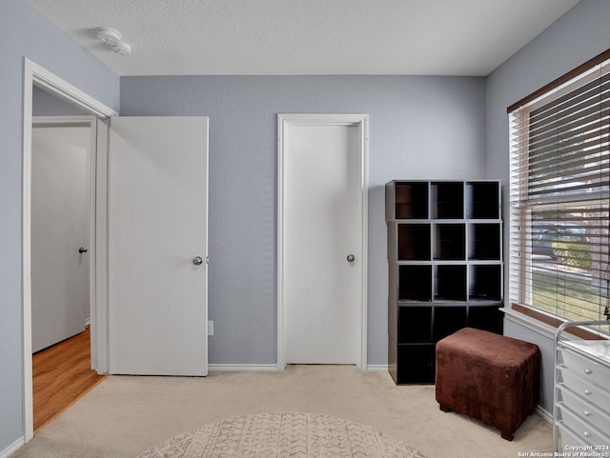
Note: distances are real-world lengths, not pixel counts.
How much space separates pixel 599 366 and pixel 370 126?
85.7 inches

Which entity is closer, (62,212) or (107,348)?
(107,348)

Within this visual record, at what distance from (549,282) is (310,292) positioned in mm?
1753

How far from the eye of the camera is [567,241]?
2090mm

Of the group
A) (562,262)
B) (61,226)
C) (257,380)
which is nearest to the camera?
(562,262)

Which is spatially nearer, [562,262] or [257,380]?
[562,262]

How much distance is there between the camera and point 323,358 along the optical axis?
3.05m

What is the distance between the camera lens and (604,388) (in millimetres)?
1417

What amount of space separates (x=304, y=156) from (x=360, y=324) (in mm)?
1519

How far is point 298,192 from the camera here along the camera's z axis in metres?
3.03

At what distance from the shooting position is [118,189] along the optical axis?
2783 mm

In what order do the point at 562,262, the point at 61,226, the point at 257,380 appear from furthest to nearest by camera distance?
the point at 61,226, the point at 257,380, the point at 562,262

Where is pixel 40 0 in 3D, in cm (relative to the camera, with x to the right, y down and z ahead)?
(-150, -130, 196)

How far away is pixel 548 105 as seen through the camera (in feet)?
7.41

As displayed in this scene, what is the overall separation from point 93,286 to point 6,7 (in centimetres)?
196

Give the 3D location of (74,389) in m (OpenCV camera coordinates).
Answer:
(-1.72, 1.21, 2.59)

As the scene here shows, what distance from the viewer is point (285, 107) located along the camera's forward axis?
9.60ft

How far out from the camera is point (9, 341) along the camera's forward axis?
187 centimetres

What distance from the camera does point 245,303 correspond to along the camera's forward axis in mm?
2941

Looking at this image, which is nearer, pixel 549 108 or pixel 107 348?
pixel 549 108

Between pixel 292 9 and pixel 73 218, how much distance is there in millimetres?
3309

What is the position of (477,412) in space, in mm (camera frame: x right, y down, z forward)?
(1058, 1125, 2117)

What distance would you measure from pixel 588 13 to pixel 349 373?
9.30 ft
